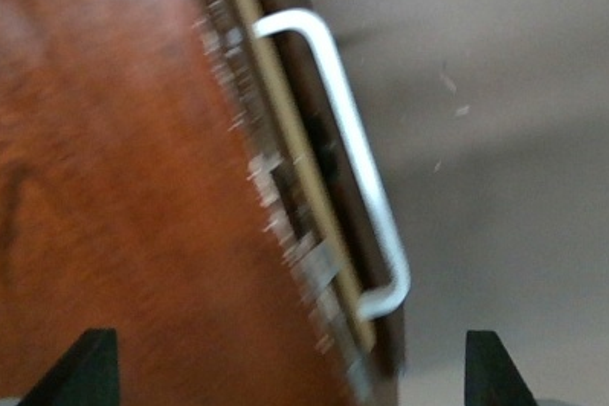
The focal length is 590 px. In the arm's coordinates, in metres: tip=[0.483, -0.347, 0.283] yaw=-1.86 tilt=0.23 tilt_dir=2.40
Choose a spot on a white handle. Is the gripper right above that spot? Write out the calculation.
White handle: at (377, 301)
Going straight down, the gripper lands at: (340, 152)
Gap right in the image ≈ 0.020 m
Gap up in the image ≈ -0.072 m
Image right, in the arm's axes = (cos(yaw), sin(yaw)) = (cos(-1.86), sin(-1.86)) = (-0.285, -0.958)
Image up, in the arm's axes = (-sin(yaw), cos(yaw)) = (0.958, -0.285)
Move = gap right · image right + gap up · image up = 0.020 · (-0.285, -0.958) + (-0.072) · (0.958, -0.285) = (-0.075, 0.001) m
Target = tip + move = (0.483, -0.347) + (-0.075, 0.001) = (0.408, -0.346) m
Length of the move = √((-0.075)² + 0.001²) = 0.075 m
Lined up (within 0.02 m)? 0.075 ≥ 0.02, so no
